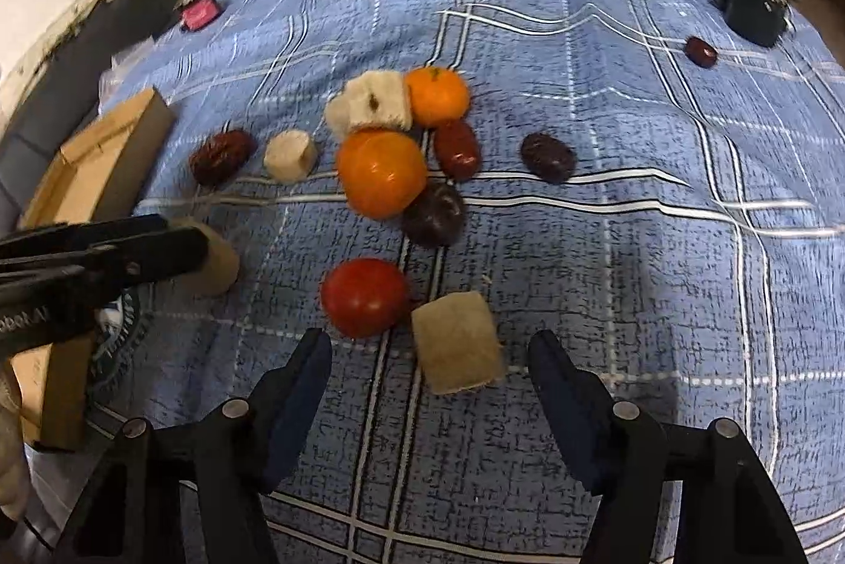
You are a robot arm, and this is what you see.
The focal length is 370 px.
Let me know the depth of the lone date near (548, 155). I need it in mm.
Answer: It's roughly 153 mm from the lens.
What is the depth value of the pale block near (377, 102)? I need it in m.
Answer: 0.154 m or so.
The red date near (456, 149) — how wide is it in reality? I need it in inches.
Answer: 0.8 in or so.
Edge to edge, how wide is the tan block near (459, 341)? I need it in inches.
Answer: 1.1 in wide.
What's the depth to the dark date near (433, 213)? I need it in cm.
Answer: The dark date near (433, 213) sits about 14.6 cm away.
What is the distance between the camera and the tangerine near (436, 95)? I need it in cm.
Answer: Roughly 17.2 cm.
